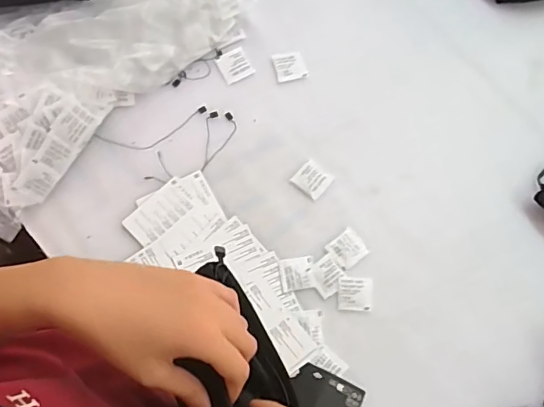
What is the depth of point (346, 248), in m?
0.595
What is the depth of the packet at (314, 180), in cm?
61.8
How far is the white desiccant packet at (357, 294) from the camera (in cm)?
58.1
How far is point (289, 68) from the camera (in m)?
0.654
